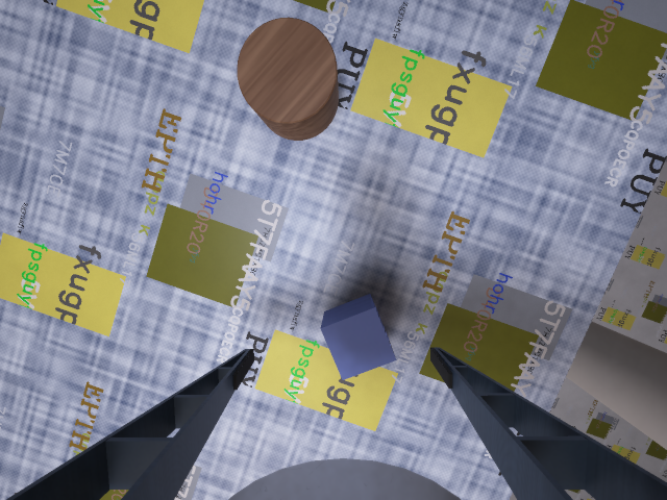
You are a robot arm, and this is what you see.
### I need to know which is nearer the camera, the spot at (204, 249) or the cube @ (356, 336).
cube @ (356, 336)

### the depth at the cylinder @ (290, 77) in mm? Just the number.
171

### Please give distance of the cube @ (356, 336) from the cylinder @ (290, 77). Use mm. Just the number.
150

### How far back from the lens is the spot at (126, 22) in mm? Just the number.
211

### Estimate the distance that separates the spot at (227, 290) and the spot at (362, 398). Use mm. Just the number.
124

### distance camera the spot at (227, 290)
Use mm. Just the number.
227

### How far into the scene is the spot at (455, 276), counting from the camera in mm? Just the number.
220

